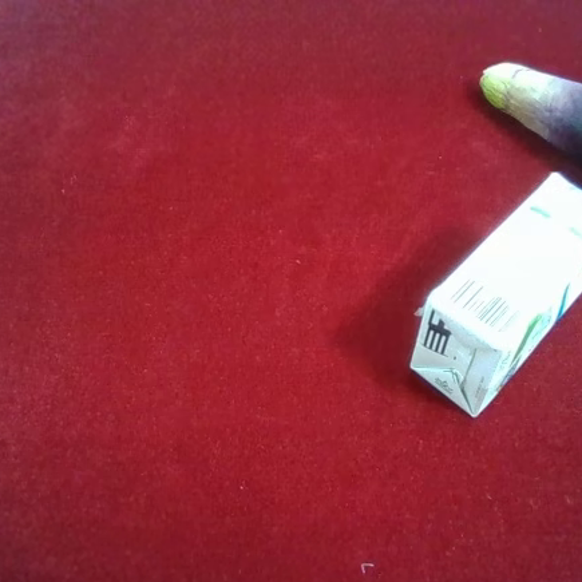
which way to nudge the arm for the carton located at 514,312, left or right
Pretty sure it's right.
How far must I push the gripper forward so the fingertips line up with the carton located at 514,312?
0.229 m.
